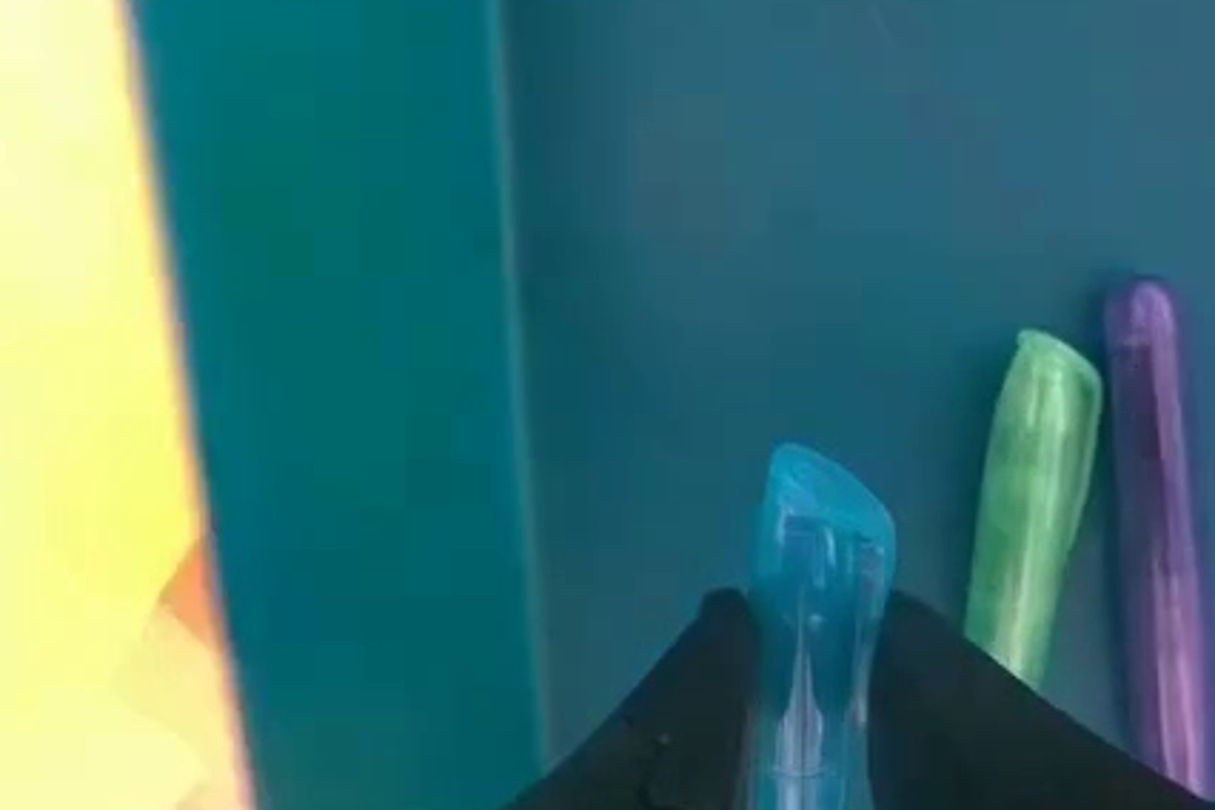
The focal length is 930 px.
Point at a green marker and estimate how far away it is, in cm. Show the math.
Location: (1033, 500)
Edge pixels: (979, 499), (1083, 518)
Size in the image = sqrt((1083 - 979)**2 + (518 - 499)**2) = 106 px
Physical size ~ 1.5 cm
Distance = focal length * physical size / size in the image = 930 * 1.5 / 106 = 13.2 cm
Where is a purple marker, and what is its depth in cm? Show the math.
Location: (1156, 529)
Edge pixels: (1115, 546), (1197, 536)
Size in the image = sqrt((1197 - 1115)**2 + (546 - 536)**2) = 83 px
Physical size ~ 1.1 cm
Distance = focal length * physical size / size in the image = 930 * 1.1 / 83 = 12.3 cm
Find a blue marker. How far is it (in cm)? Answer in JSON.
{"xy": [808, 668], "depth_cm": 10.1}
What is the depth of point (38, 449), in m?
0.156
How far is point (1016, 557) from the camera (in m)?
0.132
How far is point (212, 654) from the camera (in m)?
0.163
